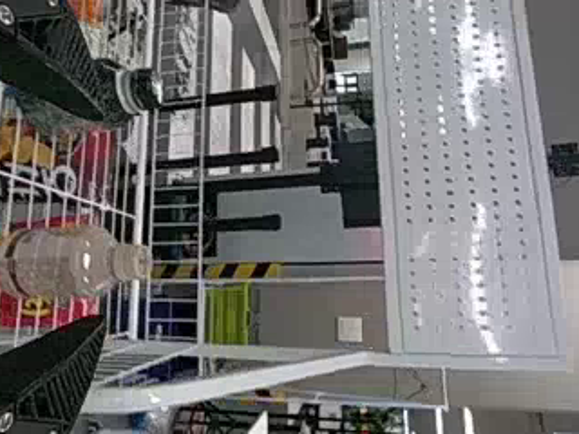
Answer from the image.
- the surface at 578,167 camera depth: 1.3 meters
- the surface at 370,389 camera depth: 2.0 meters
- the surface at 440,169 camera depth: 0.5 meters
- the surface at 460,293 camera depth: 0.5 meters
